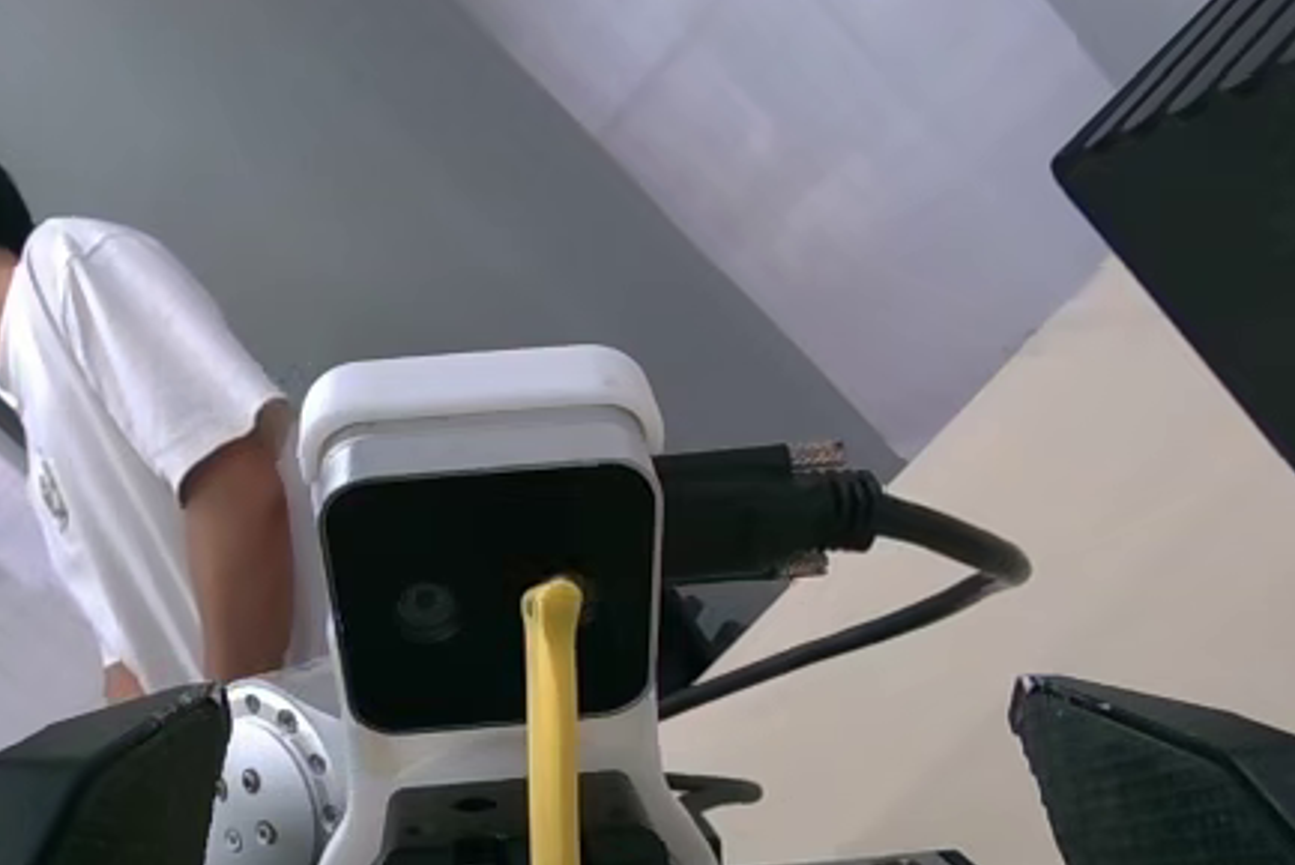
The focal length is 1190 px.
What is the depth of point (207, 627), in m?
1.066
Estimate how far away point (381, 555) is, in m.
0.144
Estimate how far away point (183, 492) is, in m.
1.044
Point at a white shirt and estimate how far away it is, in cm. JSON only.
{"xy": [127, 375], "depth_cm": 104.5}
